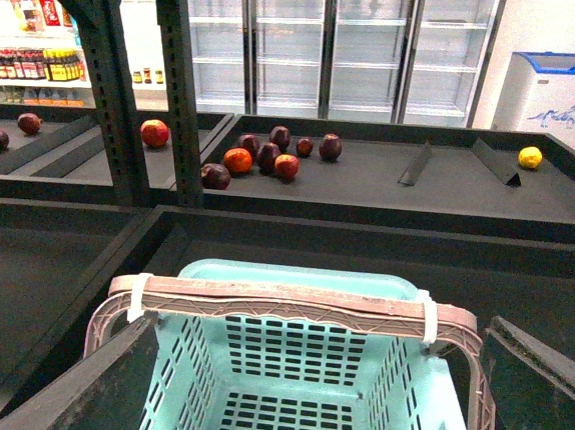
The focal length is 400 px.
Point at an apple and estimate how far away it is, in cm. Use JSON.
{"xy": [285, 165], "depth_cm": 119.9}
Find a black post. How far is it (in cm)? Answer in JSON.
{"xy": [172, 15], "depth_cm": 68.5}
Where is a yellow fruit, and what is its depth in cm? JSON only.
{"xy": [531, 155], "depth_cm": 131.4}
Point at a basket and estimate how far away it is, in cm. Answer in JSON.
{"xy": [283, 380], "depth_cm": 57.3}
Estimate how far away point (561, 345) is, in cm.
66.6
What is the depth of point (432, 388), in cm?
35.5
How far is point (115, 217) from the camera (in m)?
0.92
